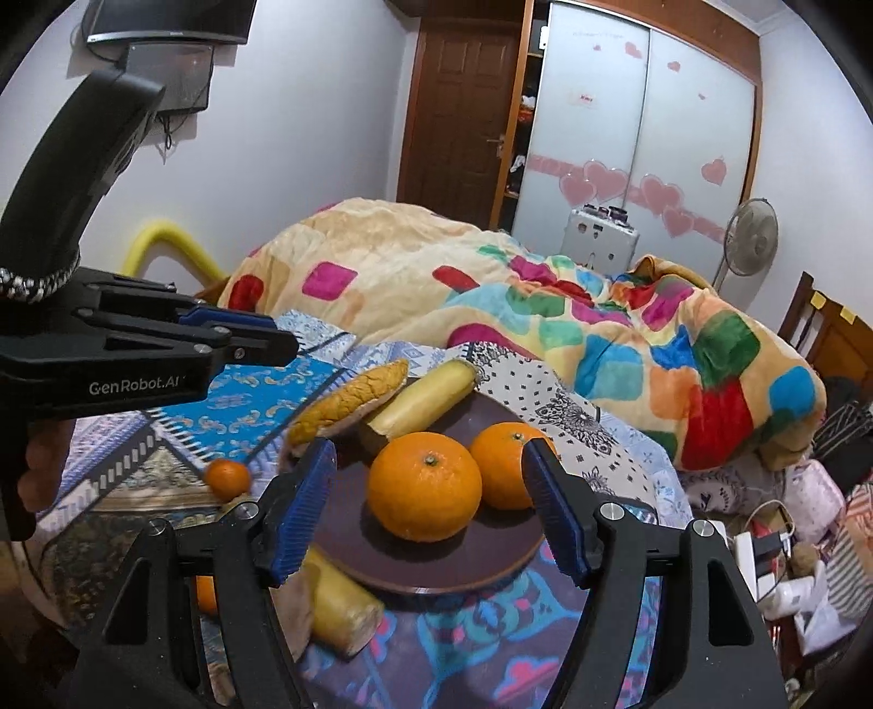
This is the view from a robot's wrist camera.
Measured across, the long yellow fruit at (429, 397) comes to 3.3 cm.
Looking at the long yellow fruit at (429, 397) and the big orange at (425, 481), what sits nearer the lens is the big orange.
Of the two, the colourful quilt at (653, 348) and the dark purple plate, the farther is the colourful quilt.
